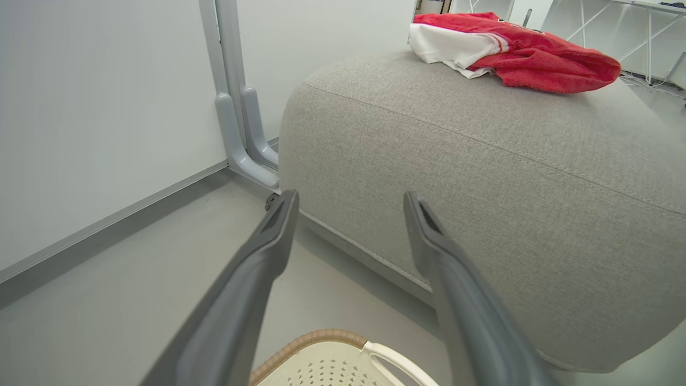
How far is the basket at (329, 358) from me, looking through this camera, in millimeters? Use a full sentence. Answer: Measured from the camera, the basket at (329, 358) is 279 mm away.
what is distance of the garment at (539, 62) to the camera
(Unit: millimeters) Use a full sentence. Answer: The distance between the lens and the garment at (539, 62) is 310 mm.
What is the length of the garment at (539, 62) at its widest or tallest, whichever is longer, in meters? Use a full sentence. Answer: Physically, the garment at (539, 62) is about 0.263 m in length.
